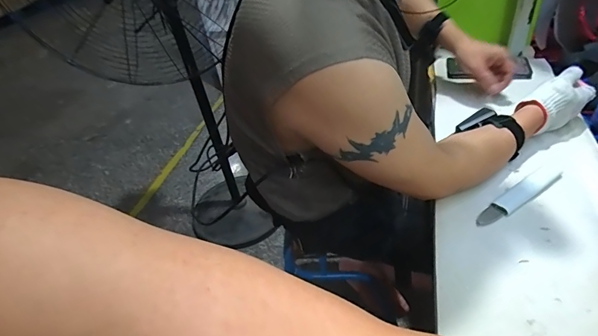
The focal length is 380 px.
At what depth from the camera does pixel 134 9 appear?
991 millimetres

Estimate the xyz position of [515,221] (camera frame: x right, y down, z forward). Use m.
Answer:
(0.294, 0.073, 0.509)

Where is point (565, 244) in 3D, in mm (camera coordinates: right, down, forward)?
(340, 98, 478)

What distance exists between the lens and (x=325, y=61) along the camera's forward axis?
1.204ft

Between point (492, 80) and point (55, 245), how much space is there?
2.411 feet

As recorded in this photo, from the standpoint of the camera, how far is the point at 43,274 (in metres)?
0.152

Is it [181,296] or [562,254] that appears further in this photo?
[562,254]

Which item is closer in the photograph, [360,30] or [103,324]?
[103,324]

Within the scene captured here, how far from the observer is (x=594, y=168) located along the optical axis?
57.0 centimetres

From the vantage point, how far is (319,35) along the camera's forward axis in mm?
369

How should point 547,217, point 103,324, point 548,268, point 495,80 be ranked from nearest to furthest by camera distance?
point 103,324 → point 548,268 → point 547,217 → point 495,80

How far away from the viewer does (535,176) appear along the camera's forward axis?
0.564 metres

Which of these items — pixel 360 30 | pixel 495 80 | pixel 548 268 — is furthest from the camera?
pixel 495 80

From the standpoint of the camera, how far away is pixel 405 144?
44.4cm

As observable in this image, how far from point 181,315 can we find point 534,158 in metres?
0.622

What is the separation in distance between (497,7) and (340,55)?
0.738 metres

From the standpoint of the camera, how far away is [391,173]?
46.7cm

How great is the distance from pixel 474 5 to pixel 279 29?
73.0 cm

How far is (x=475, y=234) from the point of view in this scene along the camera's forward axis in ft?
1.662

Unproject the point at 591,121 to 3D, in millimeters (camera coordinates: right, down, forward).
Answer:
(571, -90, 733)

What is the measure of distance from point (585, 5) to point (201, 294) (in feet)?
3.559

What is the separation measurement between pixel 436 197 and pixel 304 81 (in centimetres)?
28.8
